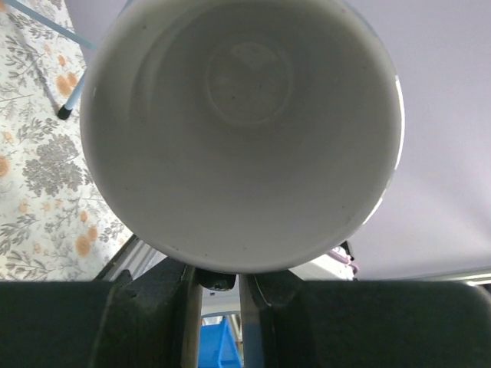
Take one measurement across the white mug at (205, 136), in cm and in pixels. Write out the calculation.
Actual size ≈ 7.3 cm
Edges: (82, 136), (402, 136)
Apparent size = 402 - 82 = 320 px
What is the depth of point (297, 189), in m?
0.099
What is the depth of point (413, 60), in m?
0.710
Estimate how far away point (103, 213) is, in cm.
67.7
